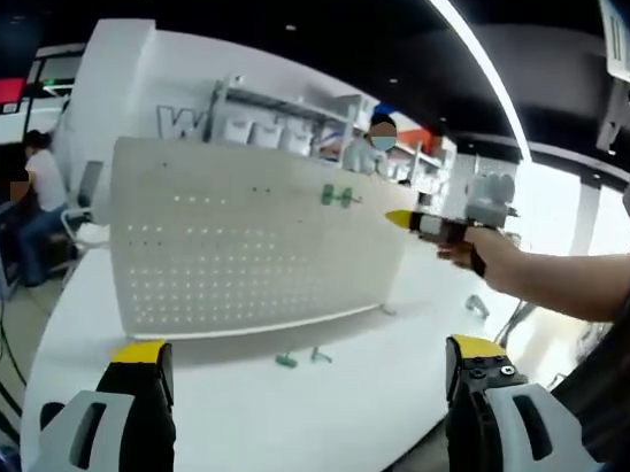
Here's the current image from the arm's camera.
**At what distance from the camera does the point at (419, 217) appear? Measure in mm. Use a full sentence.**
The camera sees the point at (419, 217) at a depth of 330 millimetres.

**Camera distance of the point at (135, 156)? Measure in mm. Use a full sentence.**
Seen from the camera, the point at (135, 156) lies at a depth of 275 millimetres.

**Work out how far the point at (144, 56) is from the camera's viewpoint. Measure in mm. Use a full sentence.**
The camera is separated from the point at (144, 56) by 1554 millimetres.

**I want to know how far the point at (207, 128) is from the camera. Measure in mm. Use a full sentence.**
The camera is separated from the point at (207, 128) by 2352 millimetres.

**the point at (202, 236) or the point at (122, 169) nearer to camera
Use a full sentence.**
Looking at the point at (202, 236) and the point at (122, 169), what sits nearer the lens is the point at (122, 169).

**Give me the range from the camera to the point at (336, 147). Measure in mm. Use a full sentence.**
The camera sees the point at (336, 147) at a depth of 2916 millimetres.

